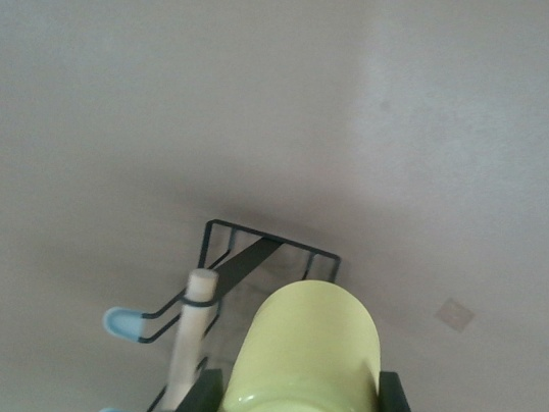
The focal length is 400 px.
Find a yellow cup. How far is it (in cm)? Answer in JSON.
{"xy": [299, 388], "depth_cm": 12.0}
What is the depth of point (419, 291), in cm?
36.9
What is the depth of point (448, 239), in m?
0.356
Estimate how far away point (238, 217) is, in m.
0.376
